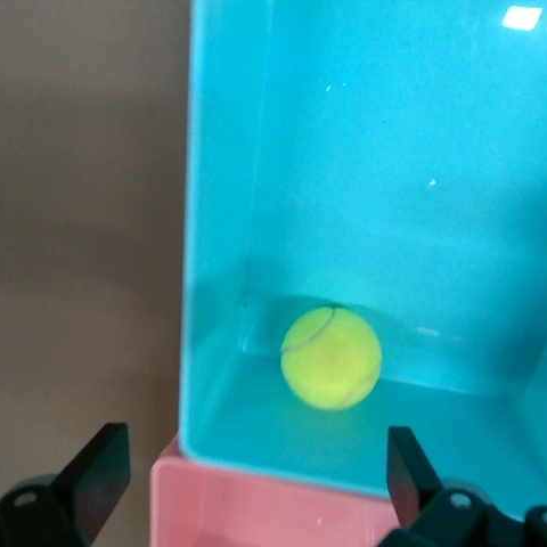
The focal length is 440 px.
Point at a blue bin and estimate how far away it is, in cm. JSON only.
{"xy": [431, 168], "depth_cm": 26.8}
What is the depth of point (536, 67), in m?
0.239
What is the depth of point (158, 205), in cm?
29.7
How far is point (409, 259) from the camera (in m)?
0.294
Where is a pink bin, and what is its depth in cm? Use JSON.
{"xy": [296, 519], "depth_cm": 41.5}
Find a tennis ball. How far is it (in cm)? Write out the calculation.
Location: (329, 348)
Edges: (331, 308), (331, 408)
Size in the image = 408 − 308 = 100 px
True size ≈ 6.4 cm
Distance from the camera = focal length × true size ÷ size in the image = 440 × 6.4 ÷ 100 = 28.2 cm
